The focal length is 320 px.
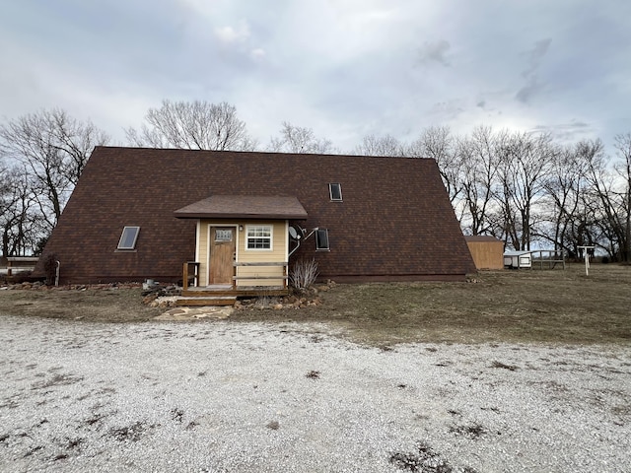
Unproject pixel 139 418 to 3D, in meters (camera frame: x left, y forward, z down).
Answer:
(1.61, 2.94, 1.66)

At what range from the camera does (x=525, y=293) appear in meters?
11.0

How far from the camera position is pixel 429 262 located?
1361 cm

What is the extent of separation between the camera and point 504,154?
3262cm

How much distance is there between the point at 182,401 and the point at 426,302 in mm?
7698

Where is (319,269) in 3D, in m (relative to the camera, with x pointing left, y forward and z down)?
(-0.18, 12.84, 1.32)

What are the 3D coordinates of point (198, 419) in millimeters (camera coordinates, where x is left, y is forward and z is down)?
(1063, 2930, 1664)

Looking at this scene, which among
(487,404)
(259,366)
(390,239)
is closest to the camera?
(487,404)

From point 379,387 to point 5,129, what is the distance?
30.0 meters

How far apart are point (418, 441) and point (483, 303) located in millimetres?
7874

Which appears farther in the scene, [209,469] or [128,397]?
[128,397]

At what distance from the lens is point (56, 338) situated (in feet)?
18.9

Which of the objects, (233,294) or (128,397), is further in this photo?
(233,294)

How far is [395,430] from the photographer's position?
9.05 feet

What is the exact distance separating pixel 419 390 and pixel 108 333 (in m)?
5.75

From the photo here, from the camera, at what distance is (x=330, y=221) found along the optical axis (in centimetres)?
1403

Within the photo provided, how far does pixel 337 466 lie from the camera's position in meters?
2.28

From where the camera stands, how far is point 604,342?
18.4 ft

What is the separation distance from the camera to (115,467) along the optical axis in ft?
7.39

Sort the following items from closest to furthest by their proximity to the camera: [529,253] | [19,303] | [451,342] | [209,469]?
[209,469] < [451,342] < [19,303] < [529,253]

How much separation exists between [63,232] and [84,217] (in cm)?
90

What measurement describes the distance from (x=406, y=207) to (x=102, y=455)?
14.4 metres

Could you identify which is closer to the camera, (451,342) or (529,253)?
(451,342)
